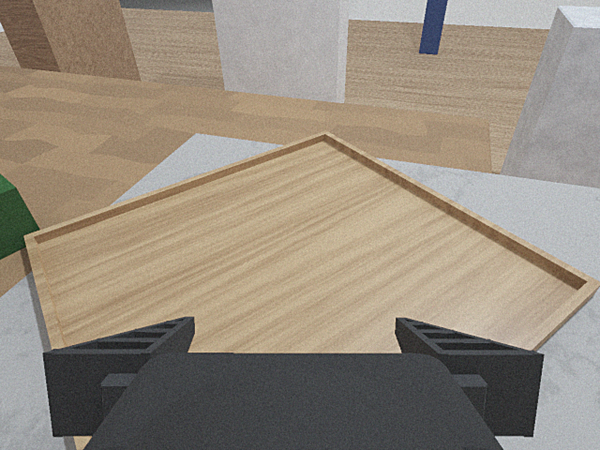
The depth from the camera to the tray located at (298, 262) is 0.303 m.
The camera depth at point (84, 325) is 0.260 m.
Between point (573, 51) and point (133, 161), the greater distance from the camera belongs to point (573, 51).
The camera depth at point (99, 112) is 0.550 m.
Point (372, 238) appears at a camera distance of 0.322 m.
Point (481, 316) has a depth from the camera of 0.259 m.
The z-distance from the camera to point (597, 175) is 1.186 m.
